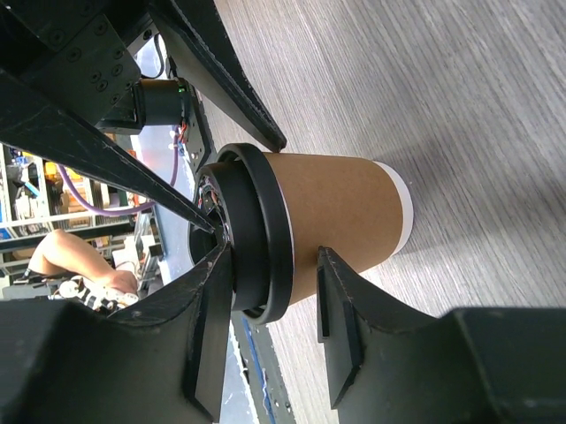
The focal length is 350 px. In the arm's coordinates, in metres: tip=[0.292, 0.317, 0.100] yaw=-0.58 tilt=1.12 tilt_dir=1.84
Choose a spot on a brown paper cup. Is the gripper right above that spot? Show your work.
Brown paper cup: at (348, 203)
Spot straight below the gripper: (388, 229)
Error right in the image ~ 0.004 m
Error up in the image ~ 0.019 m
Image right, in the arm's axes = (cos(yaw), sin(yaw)) = (cos(-0.58), sin(-0.58)) = (0.836, -0.548)
Image up, in the arm's axes = (-sin(yaw), cos(yaw)) = (0.548, 0.836)
Move = error right * image right + error up * image up = 0.004 * (0.836, -0.548) + 0.019 * (0.548, 0.836) = (0.014, 0.014) m
New position = tip + move = (0.292, 0.317) + (0.014, 0.014) = (0.306, 0.331) m
Length of the move = sqrt(0.014**2 + 0.014**2) = 0.01980 m
Lined up (within 0.02 m)? 0.01980 < 0.02, so yes
